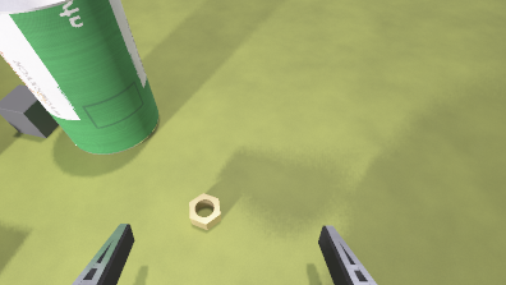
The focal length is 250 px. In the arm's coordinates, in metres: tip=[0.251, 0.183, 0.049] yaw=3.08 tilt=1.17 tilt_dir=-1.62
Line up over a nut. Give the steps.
Nut: pixel (205, 203)
Where the gripper would land if lowered vertically: (228, 254)
Offset right in the picture ≈ -0.016 m
Offset up in the picture ≈ 0.032 m
Picture right, in the arm's axes = (cos(yaw), sin(yaw)) = (cos(3.08), sin(3.08)) = (-0.998, 0.062)
Picture up, in the arm's axes = (-sin(yaw), cos(yaw)) = (-0.062, -0.998)
Move = offset right × picture right + offset up × picture up = -0.016 × (-0.998, 0.062) + 0.032 × (-0.062, -0.998) = (0.014, -0.033) m
Target = tip + move = (0.251, 0.183) + (0.014, -0.033) = (0.265, 0.150) m
Distance to move = √(0.014² + (-0.033)²) = 0.036 m
Lined up to begin with (within 0.02 m)? 0.036 ≥ 0.02, so no
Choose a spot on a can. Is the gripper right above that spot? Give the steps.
Can: pixel (65, 42)
Where the gripper would land if lowered vertically: (228, 254)
Offset right in the picture ≈ -0.080 m
Offset up in the picture ≈ 0.080 m
Picture right, in the arm's axes = (cos(yaw), sin(yaw)) = (cos(3.08), sin(3.08)) = (-0.998, 0.062)
Picture up, in the arm's axes = (-sin(yaw), cos(yaw)) = (-0.062, -0.998)
Move = offset right × picture right + offset up × picture up = -0.080 × (-0.998, 0.062) + 0.080 × (-0.062, -0.998) = (0.075, -0.085) m
Target = tip + move = (0.251, 0.183) + (0.075, -0.085) = (0.326, 0.098) m
Distance to move = √(0.075² + (-0.085)²) = 0.113 m
Lined up (within 0.02 m)? 0.113 ≥ 0.02, so no
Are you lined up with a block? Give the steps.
Block: pixel (26, 113)
Where the gripper would land if lowered vertically: (228, 254)
Offset right in the picture ≈ -0.154 m
Offset up in the picture ≈ 0.099 m
Picture right, in the arm's axes = (cos(yaw), sin(yaw)) = (cos(3.08), sin(3.08)) = (-0.998, 0.062)
Picture up, in the arm's axes = (-sin(yaw), cos(yaw)) = (-0.062, -0.998)
Move = offset right × picture right + offset up × picture up = -0.154 × (-0.998, 0.062) + 0.099 × (-0.062, -0.998) = (0.148, -0.108) m
Target = tip + move = (0.251, 0.183) + (0.148, -0.108) = (0.399, 0.075) m
Distance to move = √(0.148² + (-0.108)²) = 0.183 m
Lined up (within 0.02 m)? 0.183 ≥ 0.02, so no
